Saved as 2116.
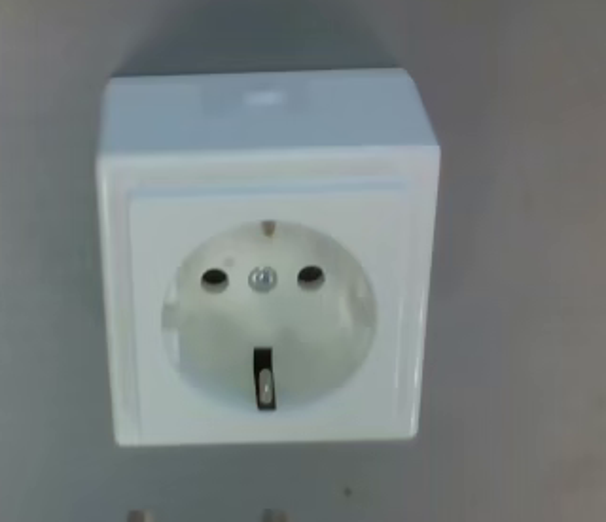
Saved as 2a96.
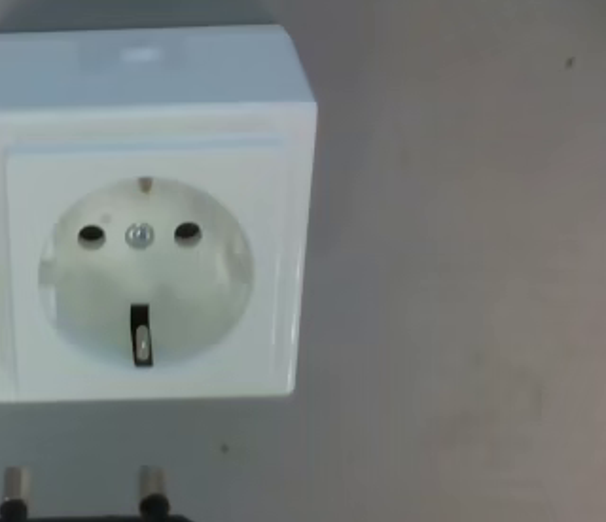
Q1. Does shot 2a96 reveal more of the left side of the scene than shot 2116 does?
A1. No

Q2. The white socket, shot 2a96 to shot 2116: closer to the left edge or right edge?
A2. Right edge

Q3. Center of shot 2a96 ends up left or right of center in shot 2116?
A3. Right

